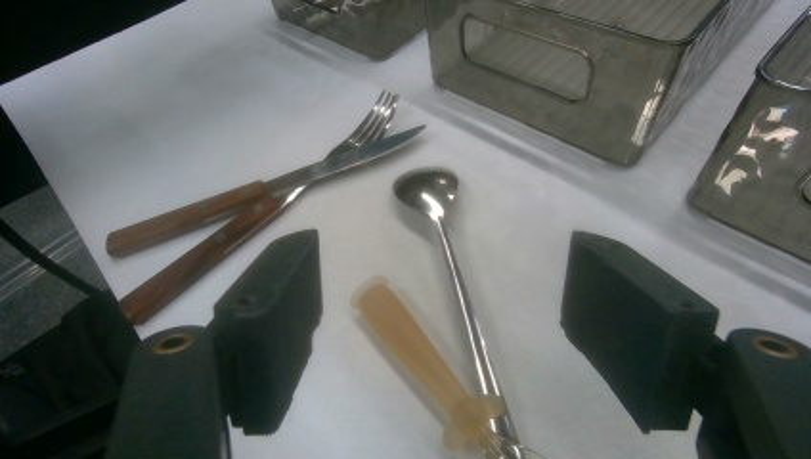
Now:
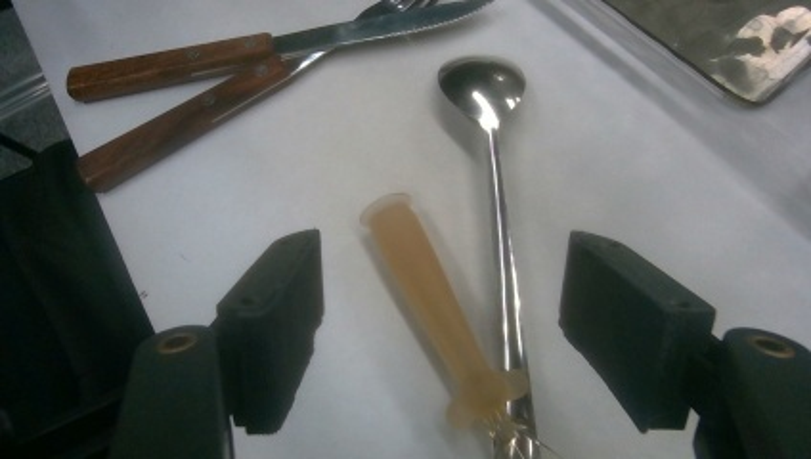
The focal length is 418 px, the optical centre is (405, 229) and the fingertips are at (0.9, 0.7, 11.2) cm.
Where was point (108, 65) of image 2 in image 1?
[138, 226]
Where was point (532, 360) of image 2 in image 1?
[504, 384]
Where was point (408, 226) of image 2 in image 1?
[389, 300]
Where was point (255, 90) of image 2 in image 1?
[255, 223]
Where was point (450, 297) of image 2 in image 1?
[431, 348]
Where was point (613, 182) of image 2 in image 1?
[540, 239]
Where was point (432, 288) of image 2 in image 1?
[413, 342]
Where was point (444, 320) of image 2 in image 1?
[426, 364]
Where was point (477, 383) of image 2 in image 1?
[462, 408]
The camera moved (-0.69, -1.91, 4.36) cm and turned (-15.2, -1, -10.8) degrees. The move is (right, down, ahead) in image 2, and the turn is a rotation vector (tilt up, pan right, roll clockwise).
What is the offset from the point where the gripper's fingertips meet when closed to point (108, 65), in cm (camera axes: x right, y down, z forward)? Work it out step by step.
Match in image 1: (138, 226)
Lens distortion: small
With the camera's turn undone = (138, 226) rotated by (15.2, 1, 10.8) degrees = (150, 61)
Disparity in x = 150 - 108 = 42 px
Pixels from centre = 150 - 405 = -255 px
Depth = (focal length * move right - pixels from centre * move ahead) / disparity = (418 * (-0.69) - (-255) * 4.36) / 42 = (-288.42 - (-1111.8)) / 42 = 823.38 / 42 = 19.6 cm
Right of the camera ≈ -14.1 cm
Down from the camera ≈ -7.8 cm
From the fingertips = (right, down, depth) - fingertips = (-14.1, -7.8, 19.6) - (0.9, 0.7, 11.2) = (-15.0, -8.5, 8.4) cm
Is that point where the fingertips would close? no
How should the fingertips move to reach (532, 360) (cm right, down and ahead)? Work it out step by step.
Match in image 1: (504, 384)
Lens distortion: small
With the camera's turn undone = (504, 384) rotated by (15.2, 1, 10.8) degrees = (486, 283)
Disparity in y = 283 - 360 = -77 px
Pixels from centre = 283 - 229 = 54 px
Depth = (focal length * move down - pixels from centre * move ahead) / disparity = (418 * (-1.91) - 54 * 4.36) / (-77) = (-798.38 - 235.44) / (-77) = -1033.82 / (-77) = 13.4 cm
Right of the camera = (x - centre x) * depth / focal length = (532 - 405) * 13.4 / 418 = 4.1 cm
Down from the camera = (y - centre y) * depth / focal length = (360 - 229) * 13.4 / 418 = 4.2 cm
From the fingertips = (right, down, depth) - fingertips = (4.1, 4.2, 13.4) - (0.9, 0.7, 11.2) = (3.2, 3.5, 2.2) cm
Is that point where the fingertips would close? no
